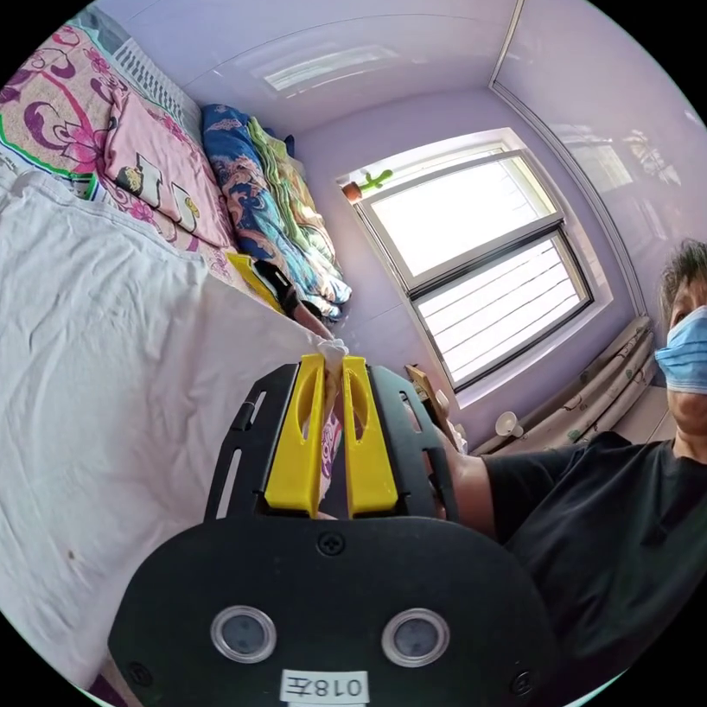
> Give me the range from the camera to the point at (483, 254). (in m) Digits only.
1.266
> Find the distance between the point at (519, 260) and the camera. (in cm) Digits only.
139.5
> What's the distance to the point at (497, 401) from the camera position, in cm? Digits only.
118.7
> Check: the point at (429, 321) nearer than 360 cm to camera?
yes
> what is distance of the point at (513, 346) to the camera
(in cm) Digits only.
139.6
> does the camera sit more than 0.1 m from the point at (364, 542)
no
